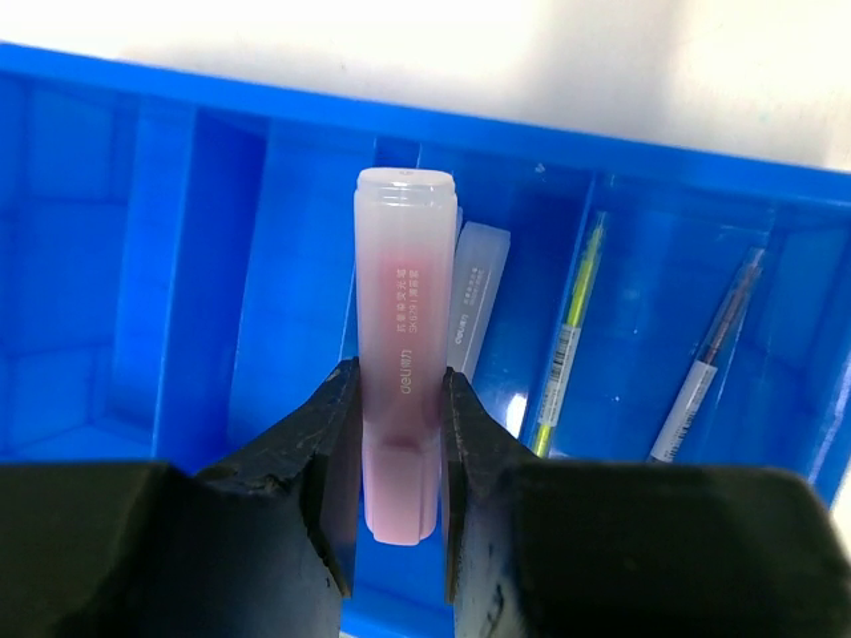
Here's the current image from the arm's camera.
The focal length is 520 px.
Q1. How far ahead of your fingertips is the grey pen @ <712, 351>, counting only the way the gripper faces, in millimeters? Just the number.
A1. 54

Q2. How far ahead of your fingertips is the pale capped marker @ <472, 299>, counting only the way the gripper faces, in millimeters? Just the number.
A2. 79

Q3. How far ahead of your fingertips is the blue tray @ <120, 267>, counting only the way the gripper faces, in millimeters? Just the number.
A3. 131

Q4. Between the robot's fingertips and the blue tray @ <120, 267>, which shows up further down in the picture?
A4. the robot's fingertips

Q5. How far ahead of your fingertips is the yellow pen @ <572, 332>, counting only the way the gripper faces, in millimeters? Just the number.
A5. 66

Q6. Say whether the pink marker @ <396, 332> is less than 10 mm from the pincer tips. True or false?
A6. false

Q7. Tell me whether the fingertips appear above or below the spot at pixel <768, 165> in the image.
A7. below

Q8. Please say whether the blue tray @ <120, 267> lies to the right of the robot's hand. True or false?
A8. false

